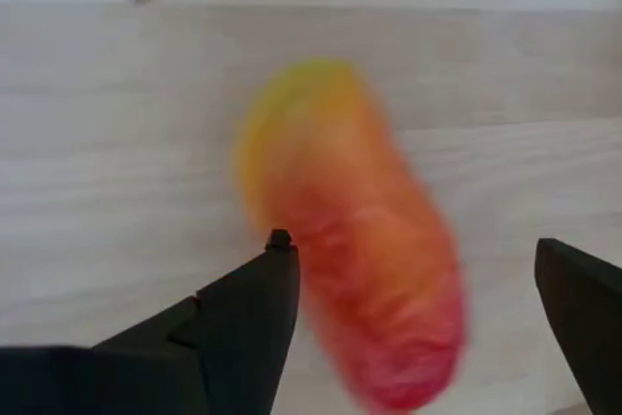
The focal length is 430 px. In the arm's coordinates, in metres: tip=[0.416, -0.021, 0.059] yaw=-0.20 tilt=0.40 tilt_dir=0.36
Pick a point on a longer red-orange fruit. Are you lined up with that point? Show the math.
Longer red-orange fruit: pixel (361, 295)
Spot straight below the gripper: (395, 239)
Error right in the picture ≈ -0.011 m
Error up in the picture ≈ -0.015 m
Picture right, in the arm's axes = (cos(yaw), sin(yaw)) = (cos(-0.20), sin(-0.20)) = (0.980, -0.199)
Picture up, in the arm's axes = (-sin(yaw), cos(yaw)) = (0.199, 0.980)
Move = error right × picture right + error up × picture up = -0.011 × (0.980, -0.199) + (-0.015) × (0.199, 0.980) = (-0.014, -0.013) m
Goal = tip + move = (0.416, -0.021) + (-0.014, -0.013) = (0.402, -0.034) m
Length of the move = √((-0.014)² + (-0.013)²) = 0.019 m
Lined up (within 0.02 m)? 0.019 < 0.02, so yes
